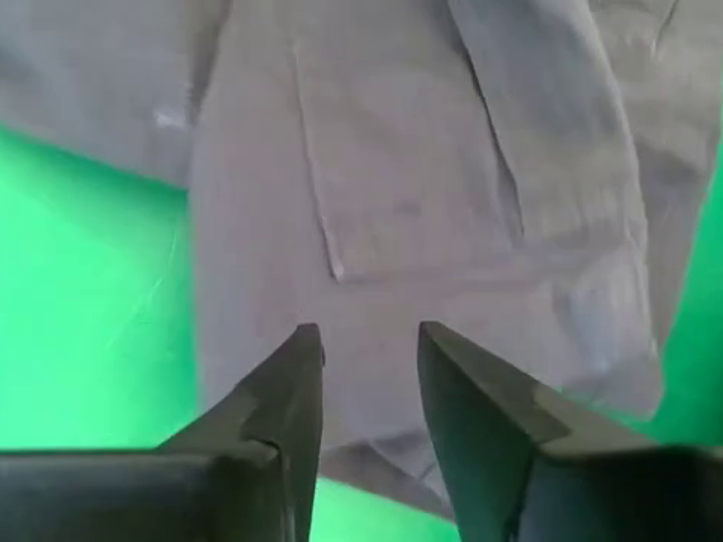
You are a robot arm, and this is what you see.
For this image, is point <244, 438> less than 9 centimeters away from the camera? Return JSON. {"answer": true}
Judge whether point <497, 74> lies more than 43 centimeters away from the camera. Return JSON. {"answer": false}
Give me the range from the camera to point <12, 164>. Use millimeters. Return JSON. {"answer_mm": 169}
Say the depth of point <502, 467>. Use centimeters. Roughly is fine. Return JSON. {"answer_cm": 7}
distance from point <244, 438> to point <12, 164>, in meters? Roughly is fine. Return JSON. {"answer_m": 0.17}
